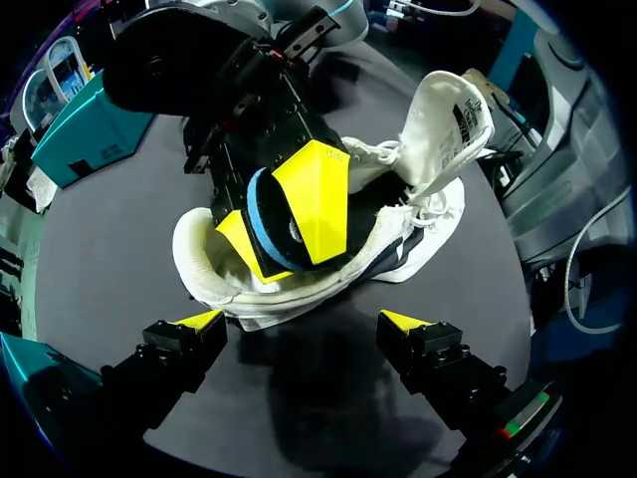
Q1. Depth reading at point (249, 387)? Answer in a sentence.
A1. In this image, the depth of point (249, 387) is roughly 152 mm.

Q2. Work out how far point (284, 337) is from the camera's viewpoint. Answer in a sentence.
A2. From the viewpoint of this photo, point (284, 337) is 174 mm away.

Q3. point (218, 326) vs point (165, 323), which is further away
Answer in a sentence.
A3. Of point (218, 326) and point (165, 323), the one farther from the camera is point (218, 326).

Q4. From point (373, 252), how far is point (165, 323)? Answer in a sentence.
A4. Point (373, 252) and point (165, 323) sit about 103 mm from each other.

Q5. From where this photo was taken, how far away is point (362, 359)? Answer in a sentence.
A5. Seen from the camera, point (362, 359) lies at a depth of 170 mm.

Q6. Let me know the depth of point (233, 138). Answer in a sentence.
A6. By my estimate, point (233, 138) is 101 mm from the camera.

